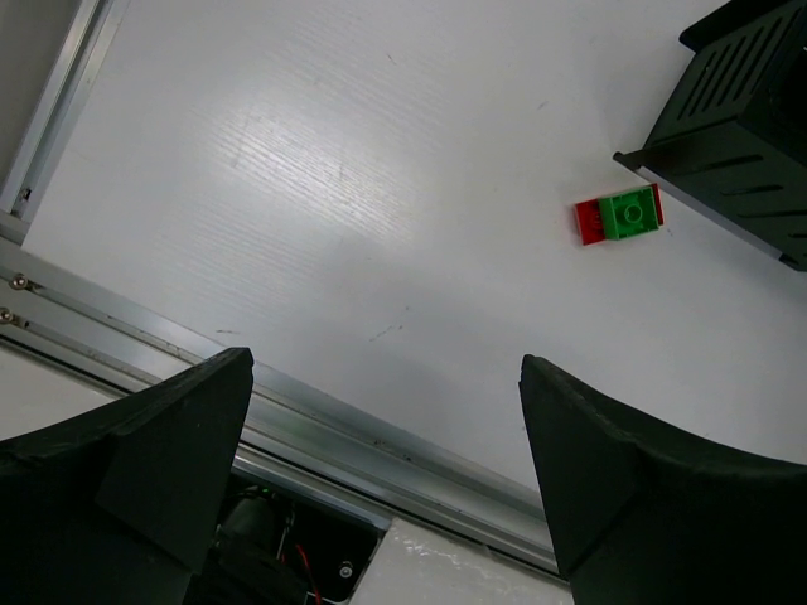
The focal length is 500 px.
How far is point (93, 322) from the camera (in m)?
0.37
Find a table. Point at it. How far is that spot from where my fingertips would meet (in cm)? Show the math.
Where the fingertips would meet: pixel (383, 362), depth ≈ 14.9 cm
Table: pixel (317, 189), depth ≈ 36.5 cm
Forward = object depth − fingertip depth = 36.5 − 14.9 = 21.6 cm
Right of the fingertips ≈ -5.8 cm
Down from the fingertips ≈ -10.3 cm
Distance = √(forward² + right² + down²) = √(21.6² + (-5.8)² + (-10.3)²) = 24.6 cm
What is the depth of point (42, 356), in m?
0.37
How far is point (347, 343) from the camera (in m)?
0.38
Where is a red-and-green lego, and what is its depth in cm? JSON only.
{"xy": [618, 214], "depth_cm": 35.4}
